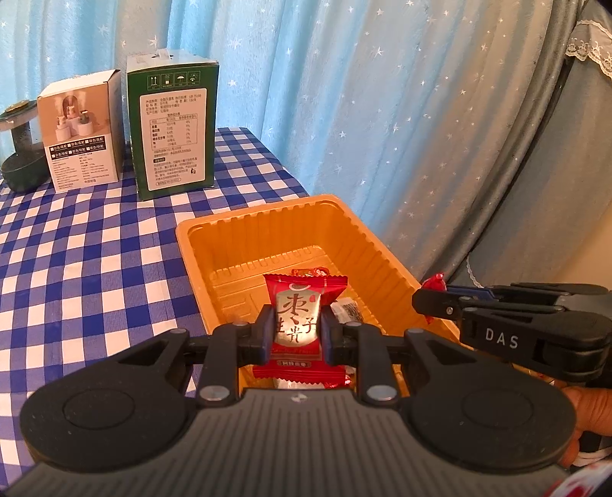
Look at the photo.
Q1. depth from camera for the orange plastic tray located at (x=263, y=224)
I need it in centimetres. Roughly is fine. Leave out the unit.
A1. 34

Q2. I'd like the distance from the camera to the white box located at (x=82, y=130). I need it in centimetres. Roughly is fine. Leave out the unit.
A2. 33

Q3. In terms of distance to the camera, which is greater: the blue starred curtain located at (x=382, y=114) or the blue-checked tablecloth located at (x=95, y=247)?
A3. blue starred curtain

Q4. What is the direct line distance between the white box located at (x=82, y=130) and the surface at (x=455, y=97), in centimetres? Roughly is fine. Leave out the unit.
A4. 102

